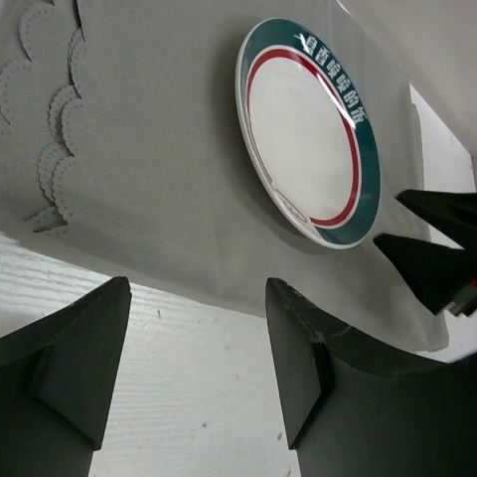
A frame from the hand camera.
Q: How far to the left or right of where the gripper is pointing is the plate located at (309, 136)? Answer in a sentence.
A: The left/right gap between the gripper fingers and the plate measures 8.8 cm to the right.
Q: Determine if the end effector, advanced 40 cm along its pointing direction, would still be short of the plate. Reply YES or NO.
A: NO.
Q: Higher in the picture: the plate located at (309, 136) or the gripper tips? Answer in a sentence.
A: In the picture, the plate located at (309, 136) appears higher than the gripper tips.
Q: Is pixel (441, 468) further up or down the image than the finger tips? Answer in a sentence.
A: In the image, pixel (441, 468) appears further down.
